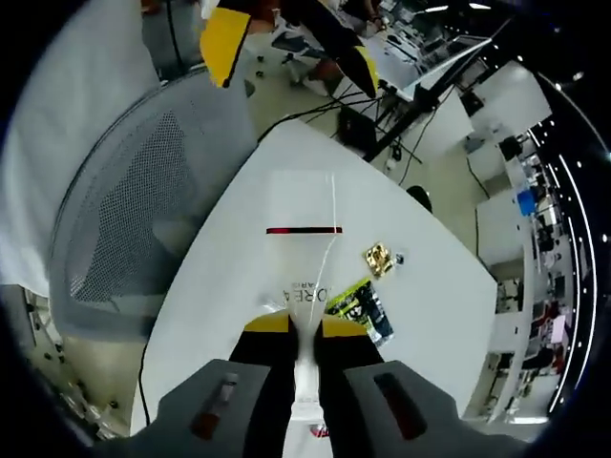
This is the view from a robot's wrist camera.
Operator: Looking at this photo, what's the depth of the surface at (365,274) in centimetres? Digits only.
Robot: 37.2
Operator: From where this photo was taken, how far away is the surface at (467,308) in centimetres? Digits only.
Robot: 47.7
Operator: Camera-to-surface at (453,212) range in centimetres? Digits only.
Robot: 186.7
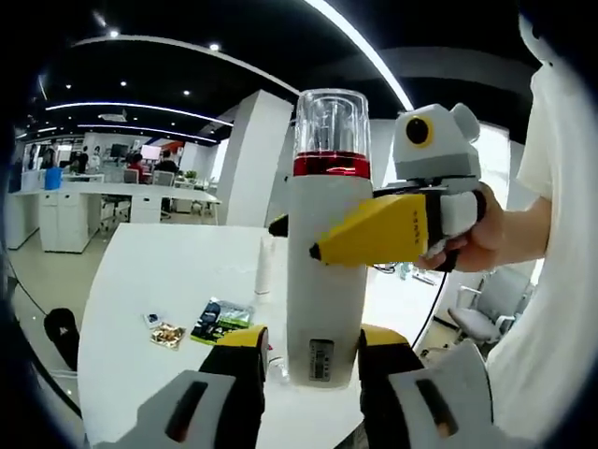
Operator: Looking at this photo, what's the depth of the surface at (303,245) in centimetres? Digits only.
Robot: 7.5
Operator: From where this photo was taken, how far away is the surface at (234,269) in centimetres? Digits only.
Robot: 63.9
Operator: Camera-to-surface at (233,259) range in centimetres? Digits only.
Robot: 71.8
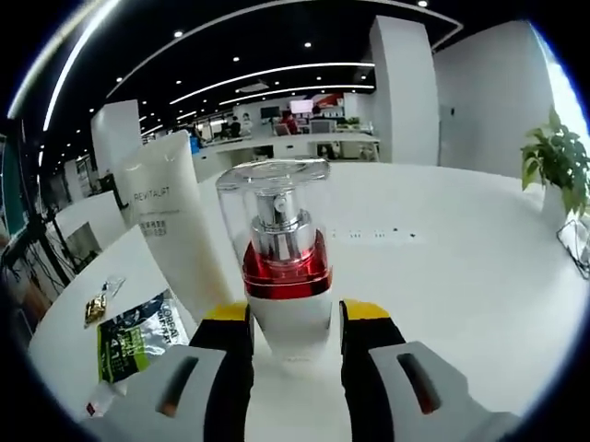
Operator: Looking at this photo, what's the depth of the surface at (220,247) in centimetres? Digits only.
Robot: 31.4
Operator: From where this photo was taken, how far away is the surface at (454,194) in centimetres? Digits only.
Robot: 42.0
Operator: Camera-to-surface at (242,103) range in centimetres? Digits only.
Robot: 505.5
